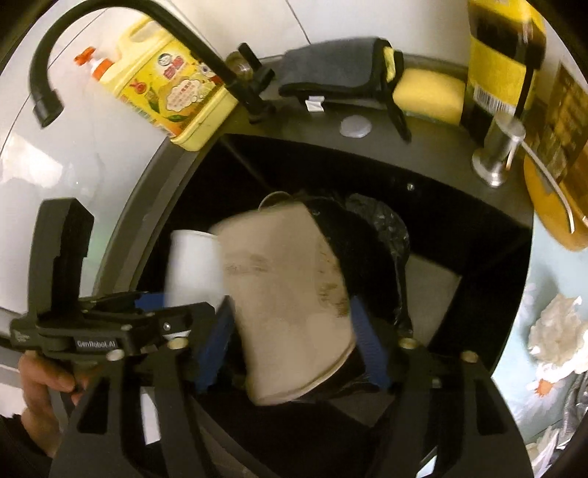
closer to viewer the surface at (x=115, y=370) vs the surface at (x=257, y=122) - The surface at (x=115, y=370).
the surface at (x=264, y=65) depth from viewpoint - 242 millimeters.
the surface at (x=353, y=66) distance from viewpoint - 175 millimeters.
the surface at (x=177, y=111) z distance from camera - 246 millimeters.
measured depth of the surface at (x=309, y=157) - 247 millimeters.
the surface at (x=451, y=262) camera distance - 255 millimeters.
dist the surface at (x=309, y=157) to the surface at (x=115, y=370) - 256 millimeters.
